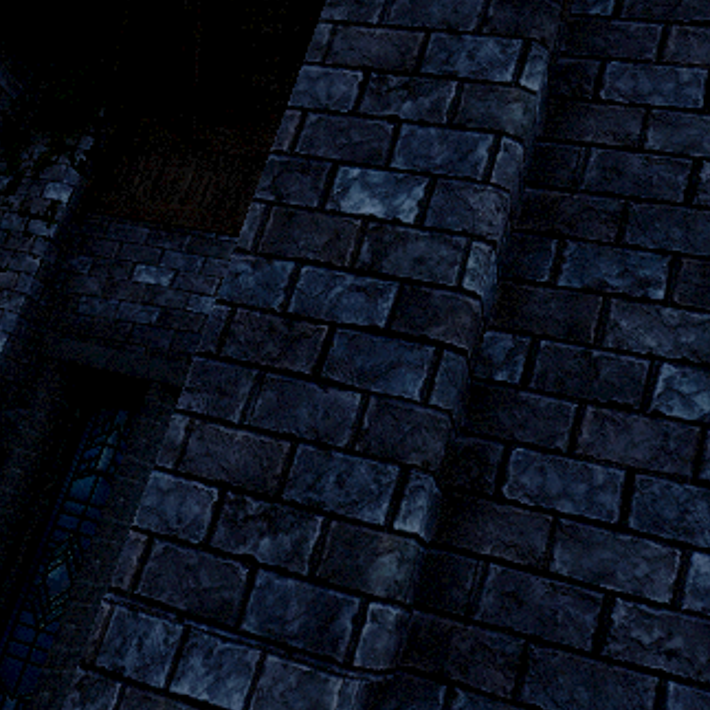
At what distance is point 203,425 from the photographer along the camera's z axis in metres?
2.13

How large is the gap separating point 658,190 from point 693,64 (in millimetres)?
528

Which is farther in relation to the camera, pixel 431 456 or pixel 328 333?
pixel 328 333

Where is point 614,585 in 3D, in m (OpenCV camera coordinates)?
(0.76, 0.68, 1.95)

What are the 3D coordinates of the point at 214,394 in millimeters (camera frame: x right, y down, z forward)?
(-424, 132, 2167)

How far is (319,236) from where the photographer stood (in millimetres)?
2303

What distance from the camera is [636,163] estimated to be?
2478mm

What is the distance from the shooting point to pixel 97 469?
6317mm

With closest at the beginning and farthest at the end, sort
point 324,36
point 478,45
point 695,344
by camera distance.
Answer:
point 695,344, point 478,45, point 324,36

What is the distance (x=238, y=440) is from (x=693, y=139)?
1.85 m

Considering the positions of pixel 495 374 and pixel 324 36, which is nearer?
pixel 495 374

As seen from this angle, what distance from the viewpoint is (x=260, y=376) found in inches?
84.8

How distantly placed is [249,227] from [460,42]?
945 mm

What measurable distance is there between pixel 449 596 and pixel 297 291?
1.05 meters

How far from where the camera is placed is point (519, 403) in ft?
7.33

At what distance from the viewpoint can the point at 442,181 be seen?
2.28 m

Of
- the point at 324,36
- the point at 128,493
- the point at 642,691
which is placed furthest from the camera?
the point at 128,493

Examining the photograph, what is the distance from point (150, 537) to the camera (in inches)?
80.0

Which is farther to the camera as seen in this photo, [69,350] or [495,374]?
[69,350]

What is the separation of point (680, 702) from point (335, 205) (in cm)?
180

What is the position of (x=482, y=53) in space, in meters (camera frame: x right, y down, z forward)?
(0.43, -0.98, 2.44)

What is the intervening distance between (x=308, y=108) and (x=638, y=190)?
3.80 ft

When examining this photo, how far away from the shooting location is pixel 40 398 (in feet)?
20.2
